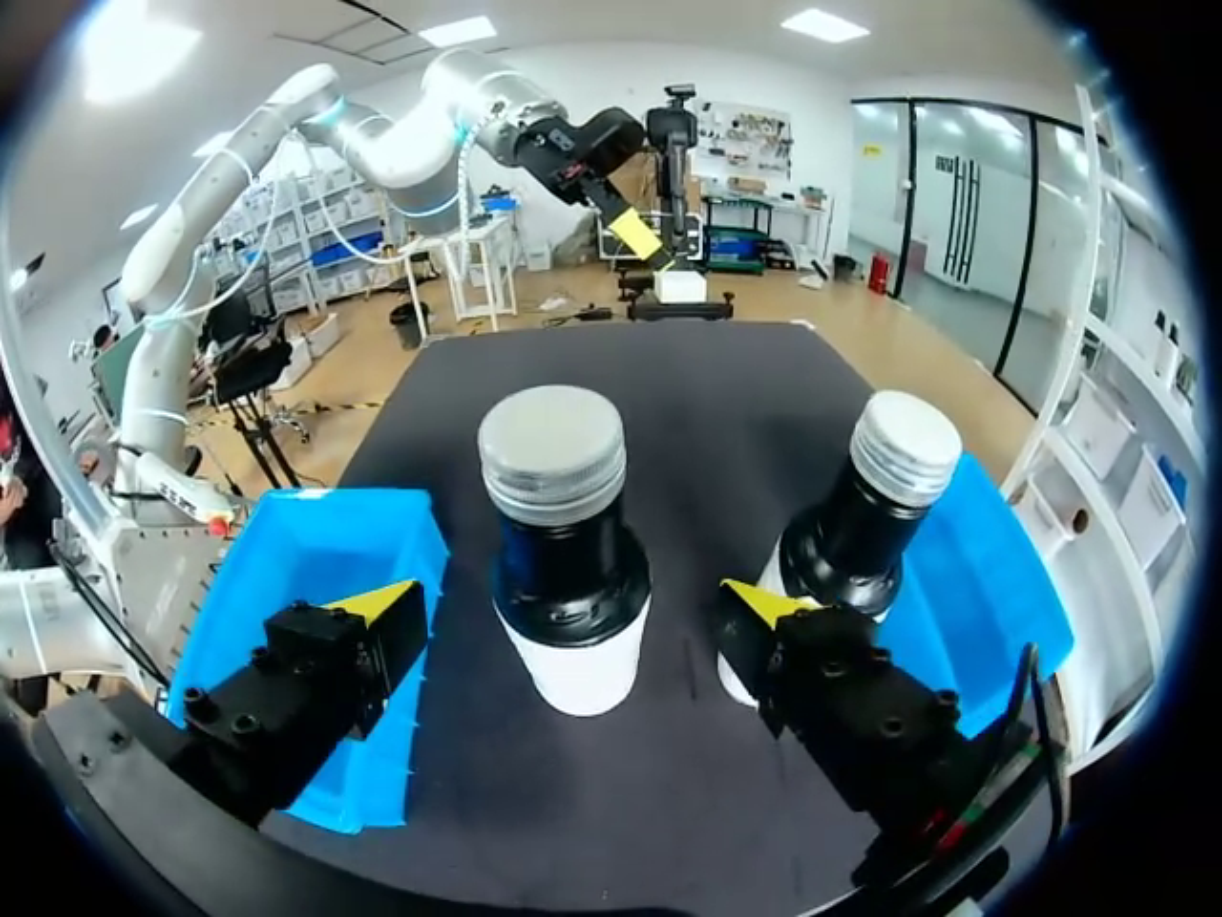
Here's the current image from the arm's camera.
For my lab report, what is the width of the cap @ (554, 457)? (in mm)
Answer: Maybe 36mm.
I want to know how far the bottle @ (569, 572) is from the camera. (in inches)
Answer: Maybe 4.6in.
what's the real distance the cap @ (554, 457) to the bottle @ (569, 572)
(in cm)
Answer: Approximately 4.0cm.
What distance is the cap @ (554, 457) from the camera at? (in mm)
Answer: Its depth is about 97mm.
